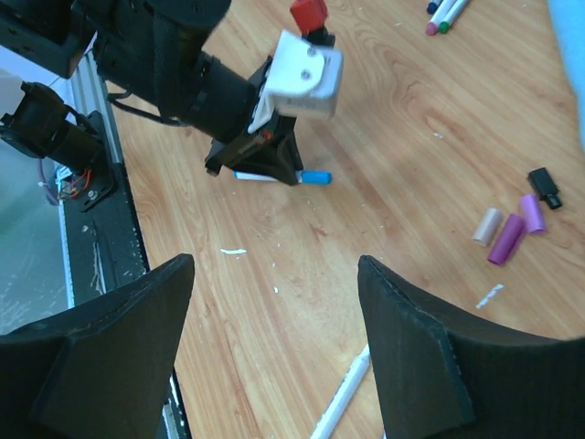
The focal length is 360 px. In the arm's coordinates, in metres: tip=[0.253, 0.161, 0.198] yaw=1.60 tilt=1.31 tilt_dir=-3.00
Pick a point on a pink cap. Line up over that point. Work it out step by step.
Pink cap: at (531, 209)
Going straight down, the gripper lands at: (365, 322)
Gap right in the picture ≈ 0.140 m
Gap up in the picture ≈ 0.075 m
Picture right, in the arm's axes = (cos(yaw), sin(yaw)) = (cos(1.60), sin(1.60)) = (-0.029, 1.000)
Picture up, in the arm's axes = (-sin(yaw), cos(yaw)) = (-1.000, -0.029)
Move = gap right * picture right + gap up * picture up = 0.140 * (-0.029, 1.000) + 0.075 * (-1.000, -0.029) = (-0.079, 0.138) m
Target = tip + move = (0.253, 0.161) + (-0.079, 0.138) = (0.174, 0.299) m
Length of the move = sqrt((-0.079)^2 + 0.138^2) = 0.159 m
Already lined up (within 0.02 m)? 0.159 >= 0.02, so no
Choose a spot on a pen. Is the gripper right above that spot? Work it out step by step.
Pen: at (360, 363)
Going straight down, the gripper lands at: (365, 322)
Gap right in the picture ≈ -0.006 m
Gap up in the picture ≈ -0.033 m
Picture right, in the arm's axes = (cos(yaw), sin(yaw)) = (cos(1.60), sin(1.60)) = (-0.029, 1.000)
Picture up, in the arm's axes = (-sin(yaw), cos(yaw)) = (-1.000, -0.029)
Move = gap right * picture right + gap up * picture up = -0.006 * (-0.029, 1.000) + (-0.033) * (-1.000, -0.029) = (0.033, -0.005) m
Target = tip + move = (0.253, 0.161) + (0.033, -0.005) = (0.286, 0.156) m
Length of the move = sqrt(0.033^2 + (-0.005)^2) = 0.033 m
Lined up (within 0.02 m)? 0.033 >= 0.02, so no
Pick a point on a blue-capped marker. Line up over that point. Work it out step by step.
Blue-capped marker: at (307, 177)
Going straight down, the gripper lands at: (365, 322)
Gap right in the picture ≈ -0.048 m
Gap up in the picture ≈ 0.149 m
Picture right, in the arm's axes = (cos(yaw), sin(yaw)) = (cos(1.60), sin(1.60)) = (-0.029, 1.000)
Picture up, in the arm's axes = (-sin(yaw), cos(yaw)) = (-1.000, -0.029)
Move = gap right * picture right + gap up * picture up = -0.048 * (-0.029, 1.000) + 0.149 * (-1.000, -0.029) = (-0.148, -0.052) m
Target = tip + move = (0.253, 0.161) + (-0.148, -0.052) = (0.105, 0.109) m
Length of the move = sqrt((-0.148)^2 + (-0.052)^2) = 0.157 m
Already lined up (within 0.02 m)? 0.157 >= 0.02, so no
